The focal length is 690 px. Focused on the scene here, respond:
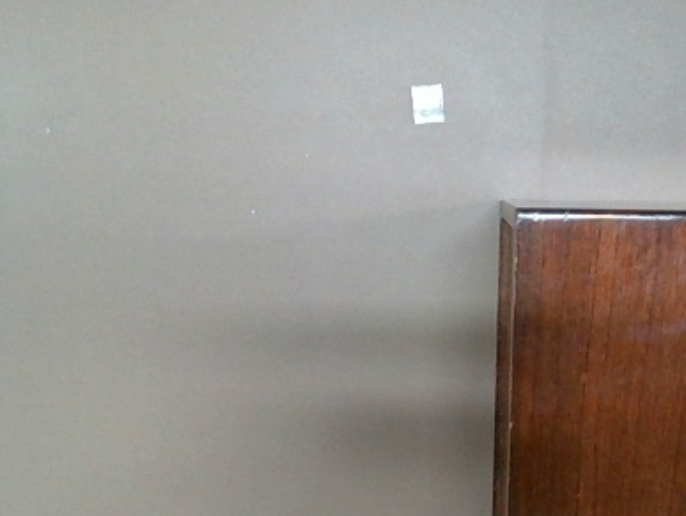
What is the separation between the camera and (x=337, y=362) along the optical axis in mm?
584

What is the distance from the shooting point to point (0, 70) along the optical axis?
61.1 cm

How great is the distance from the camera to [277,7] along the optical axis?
1.853ft

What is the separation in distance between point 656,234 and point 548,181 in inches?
8.46

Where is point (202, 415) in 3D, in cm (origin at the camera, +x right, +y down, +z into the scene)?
(-12.0, 13.7, 61.0)

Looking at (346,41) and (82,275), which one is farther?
(82,275)

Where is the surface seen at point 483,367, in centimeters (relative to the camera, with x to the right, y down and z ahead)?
(11.7, 9.2, 56.2)

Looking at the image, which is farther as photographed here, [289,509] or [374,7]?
[289,509]

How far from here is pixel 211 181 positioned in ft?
1.931

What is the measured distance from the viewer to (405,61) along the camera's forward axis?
0.551 metres

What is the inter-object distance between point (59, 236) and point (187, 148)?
13.7cm

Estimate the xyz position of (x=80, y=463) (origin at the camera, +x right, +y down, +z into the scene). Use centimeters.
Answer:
(-23.2, 18.4, 63.4)

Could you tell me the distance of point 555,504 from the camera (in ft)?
1.155

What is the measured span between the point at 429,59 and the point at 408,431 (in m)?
0.307

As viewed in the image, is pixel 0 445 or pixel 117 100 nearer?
pixel 117 100

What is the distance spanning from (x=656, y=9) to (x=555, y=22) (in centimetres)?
7.8

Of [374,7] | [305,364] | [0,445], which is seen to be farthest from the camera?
[0,445]

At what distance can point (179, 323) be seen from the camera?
1.986ft

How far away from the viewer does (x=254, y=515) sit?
1.999 ft

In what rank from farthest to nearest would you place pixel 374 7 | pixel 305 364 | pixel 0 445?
pixel 0 445 > pixel 305 364 > pixel 374 7

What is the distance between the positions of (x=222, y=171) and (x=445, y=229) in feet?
0.625

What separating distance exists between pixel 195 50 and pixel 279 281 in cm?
19.8

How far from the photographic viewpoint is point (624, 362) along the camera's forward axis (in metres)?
0.339
